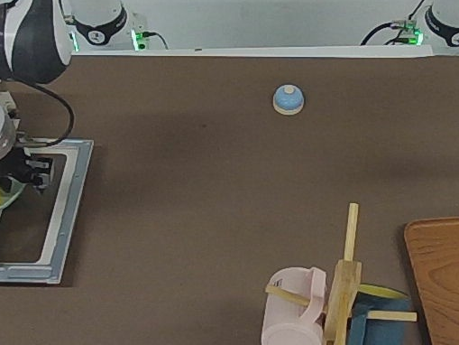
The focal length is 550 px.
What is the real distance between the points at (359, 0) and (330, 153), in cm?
99.2
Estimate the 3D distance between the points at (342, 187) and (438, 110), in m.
0.288
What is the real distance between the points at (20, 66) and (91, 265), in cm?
39.2
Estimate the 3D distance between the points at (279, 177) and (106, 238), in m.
0.331
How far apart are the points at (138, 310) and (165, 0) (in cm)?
125.1
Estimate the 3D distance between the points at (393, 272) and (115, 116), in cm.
62.9
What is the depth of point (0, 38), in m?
0.675
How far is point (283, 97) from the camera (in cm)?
113.8
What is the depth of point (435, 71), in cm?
122.2
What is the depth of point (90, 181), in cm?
103.5
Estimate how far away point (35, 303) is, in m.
0.904
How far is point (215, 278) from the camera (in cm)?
93.5
